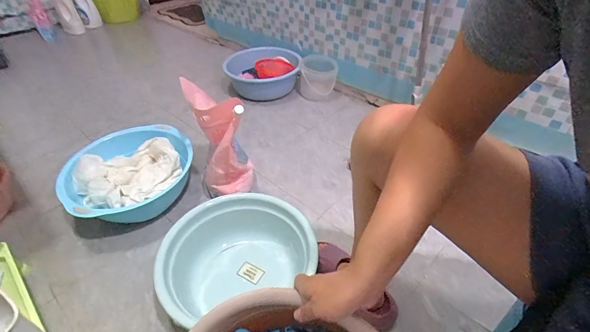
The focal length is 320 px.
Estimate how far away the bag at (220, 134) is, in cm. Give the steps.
Opposite edges: (185, 77), (214, 197)
Real size: about 35.3 cm
Size in pixels = sqrt((214 - 185)^2 + (197 - 77)^2) = 123 px
Distance = focal length * real size / size in pixels = 320 * 35.3 / 123 = 91.8 cm
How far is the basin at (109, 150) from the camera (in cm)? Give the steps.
Opposite edges: (57, 175), (189, 175)
Real size: about 39.0 cm
Size in pixels = 189 - 57 = 132 px
Distance = focal length * real size / size in pixels = 320 * 39.0 / 132 = 94.5 cm
